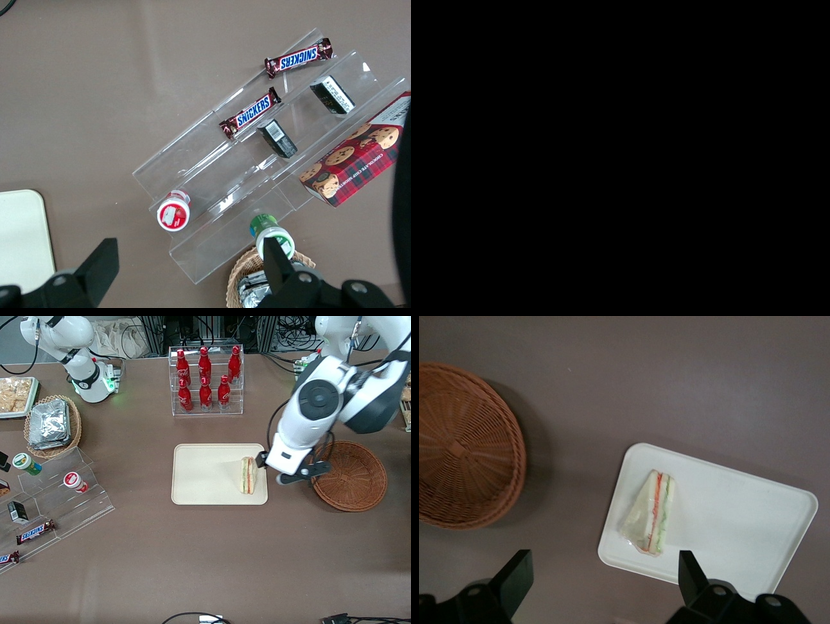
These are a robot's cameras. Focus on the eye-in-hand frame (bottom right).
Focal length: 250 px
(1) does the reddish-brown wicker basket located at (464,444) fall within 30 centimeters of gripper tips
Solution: No
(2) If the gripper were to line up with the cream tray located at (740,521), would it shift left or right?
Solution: Easy: right.
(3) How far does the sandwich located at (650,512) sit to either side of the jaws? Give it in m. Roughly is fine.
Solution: Looks like 0.06 meters right.
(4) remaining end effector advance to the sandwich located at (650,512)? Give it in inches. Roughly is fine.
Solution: 12 inches ahead.
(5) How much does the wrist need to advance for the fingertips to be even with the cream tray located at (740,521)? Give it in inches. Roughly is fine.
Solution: 12 inches along the approach axis.
